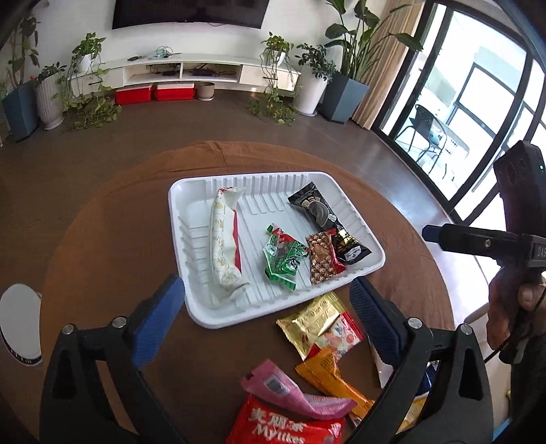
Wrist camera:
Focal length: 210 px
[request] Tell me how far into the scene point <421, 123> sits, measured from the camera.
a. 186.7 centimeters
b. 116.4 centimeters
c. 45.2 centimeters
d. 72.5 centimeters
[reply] a. 186.7 centimeters
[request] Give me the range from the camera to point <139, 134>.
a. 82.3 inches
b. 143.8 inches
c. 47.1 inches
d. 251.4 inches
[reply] c. 47.1 inches
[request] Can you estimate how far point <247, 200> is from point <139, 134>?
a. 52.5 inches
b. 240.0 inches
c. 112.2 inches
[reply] a. 52.5 inches
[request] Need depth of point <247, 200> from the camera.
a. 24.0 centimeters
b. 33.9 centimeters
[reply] b. 33.9 centimeters
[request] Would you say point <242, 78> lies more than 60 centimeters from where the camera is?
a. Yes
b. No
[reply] a. Yes
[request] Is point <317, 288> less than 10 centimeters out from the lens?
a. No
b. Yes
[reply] a. No
